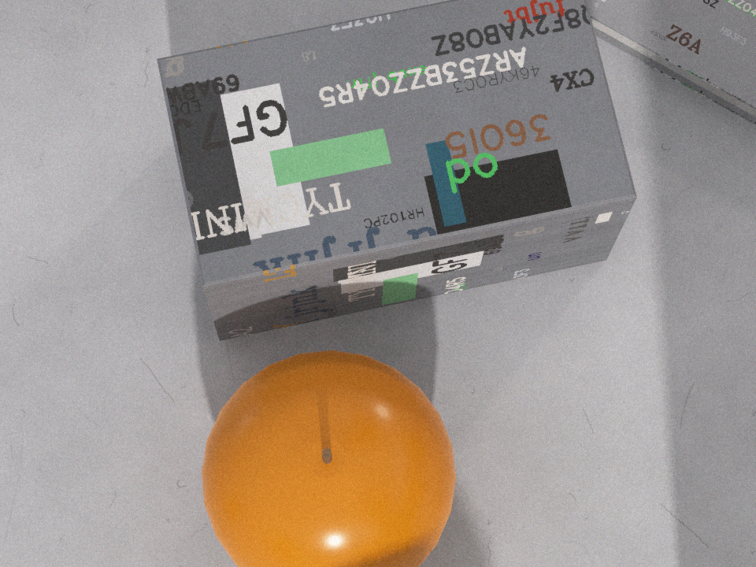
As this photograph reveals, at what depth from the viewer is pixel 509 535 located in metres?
0.59

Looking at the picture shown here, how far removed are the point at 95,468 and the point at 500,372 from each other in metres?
0.12

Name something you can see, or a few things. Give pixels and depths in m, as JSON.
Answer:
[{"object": "box", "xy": [395, 158], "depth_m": 0.542}]

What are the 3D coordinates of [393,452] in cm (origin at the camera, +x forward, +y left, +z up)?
(53.1, -0.4, -4.5)

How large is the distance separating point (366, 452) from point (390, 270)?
5.8 centimetres

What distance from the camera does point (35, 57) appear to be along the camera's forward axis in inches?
24.48

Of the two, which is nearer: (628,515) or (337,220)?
(337,220)

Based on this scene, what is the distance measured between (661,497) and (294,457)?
0.408 ft

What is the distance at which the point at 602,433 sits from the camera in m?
0.59

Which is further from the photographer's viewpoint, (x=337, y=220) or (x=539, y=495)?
(x=539, y=495)

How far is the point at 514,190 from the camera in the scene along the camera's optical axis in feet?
1.77

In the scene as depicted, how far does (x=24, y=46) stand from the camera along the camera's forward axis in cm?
62.2

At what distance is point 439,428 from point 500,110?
0.09m

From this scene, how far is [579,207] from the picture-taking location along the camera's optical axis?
0.54 meters

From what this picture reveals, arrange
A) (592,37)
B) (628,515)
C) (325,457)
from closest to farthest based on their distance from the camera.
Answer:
(325,457) < (592,37) < (628,515)

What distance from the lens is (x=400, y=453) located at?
53.2 centimetres

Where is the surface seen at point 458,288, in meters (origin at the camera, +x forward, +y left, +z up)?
(0.601, -0.024, -0.002)

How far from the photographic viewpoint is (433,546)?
21.64 inches
